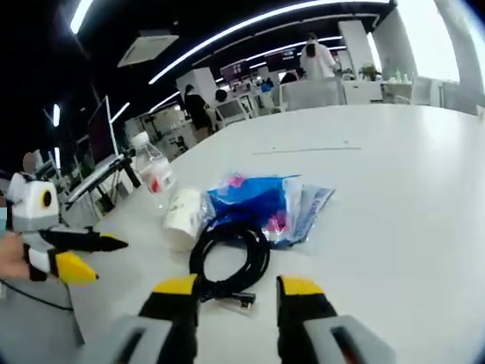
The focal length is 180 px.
The white paper cup at (184, 215) length? I need it in metres. -> Approximately 0.098 meters
Please give distance of the bottle at (153, 166) from the white paper cup at (184, 215). I need it in metres. -> Approximately 0.124 meters
how far away is the white paper cup at (184, 215) from the camera in this shot
I need it in metres. -> Approximately 0.249 meters
